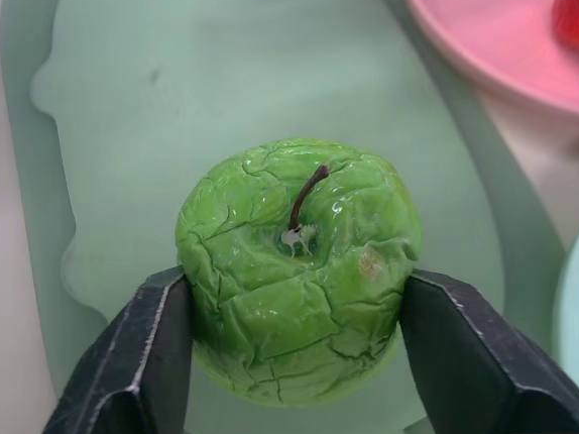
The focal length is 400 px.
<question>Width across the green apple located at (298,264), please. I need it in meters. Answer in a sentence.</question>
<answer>Measured across, the green apple located at (298,264) comes to 0.052 m.</answer>
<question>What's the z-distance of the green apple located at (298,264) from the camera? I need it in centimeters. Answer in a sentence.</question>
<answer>The estimated depth of the green apple located at (298,264) from the camera is 8.3 cm.</answer>
